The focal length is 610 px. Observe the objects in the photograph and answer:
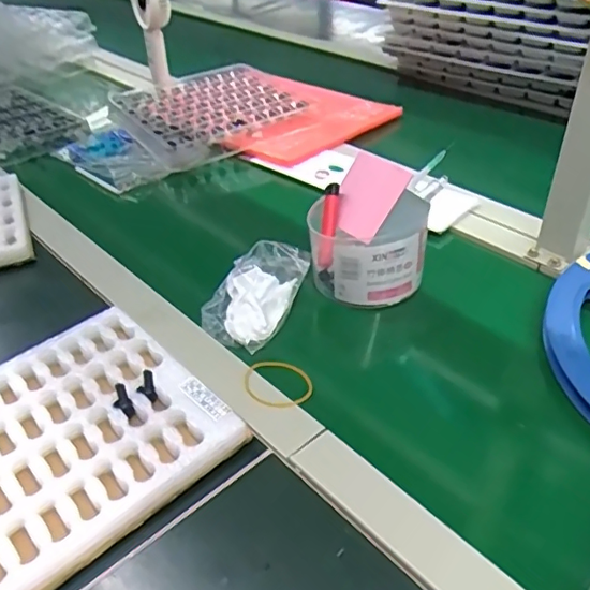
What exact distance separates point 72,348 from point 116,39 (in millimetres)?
825

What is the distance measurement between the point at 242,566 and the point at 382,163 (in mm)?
354

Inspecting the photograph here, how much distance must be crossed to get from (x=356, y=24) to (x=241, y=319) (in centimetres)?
95.5

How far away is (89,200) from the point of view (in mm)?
1008

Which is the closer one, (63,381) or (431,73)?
(63,381)

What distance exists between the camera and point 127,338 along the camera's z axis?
1.665 ft

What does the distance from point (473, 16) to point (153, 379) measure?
0.781 meters

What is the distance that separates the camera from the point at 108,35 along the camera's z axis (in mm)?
1109

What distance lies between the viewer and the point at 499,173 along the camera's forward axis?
1.052 metres

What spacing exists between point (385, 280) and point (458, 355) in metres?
0.235

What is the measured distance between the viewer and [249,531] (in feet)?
1.297

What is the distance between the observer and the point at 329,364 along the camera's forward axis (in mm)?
645

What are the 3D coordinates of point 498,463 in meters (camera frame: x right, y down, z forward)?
(0.283, 0.235, 0.845)

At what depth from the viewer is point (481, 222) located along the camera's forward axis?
692 mm

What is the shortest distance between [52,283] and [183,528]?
34.0 centimetres

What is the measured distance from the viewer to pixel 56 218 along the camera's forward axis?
2.297ft

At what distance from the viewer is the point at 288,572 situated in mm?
376

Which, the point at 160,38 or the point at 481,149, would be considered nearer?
the point at 160,38

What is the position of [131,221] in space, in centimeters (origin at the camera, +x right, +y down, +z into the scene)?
(-30.2, -13.6, 112.1)

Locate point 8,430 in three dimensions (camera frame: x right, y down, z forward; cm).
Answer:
(-20.9, 9.9, 44.1)

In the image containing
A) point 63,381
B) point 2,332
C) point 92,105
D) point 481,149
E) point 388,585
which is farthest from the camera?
point 92,105

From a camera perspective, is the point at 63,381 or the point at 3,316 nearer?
the point at 63,381

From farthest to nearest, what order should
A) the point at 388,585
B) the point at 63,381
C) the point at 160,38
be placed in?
the point at 160,38 → the point at 63,381 → the point at 388,585
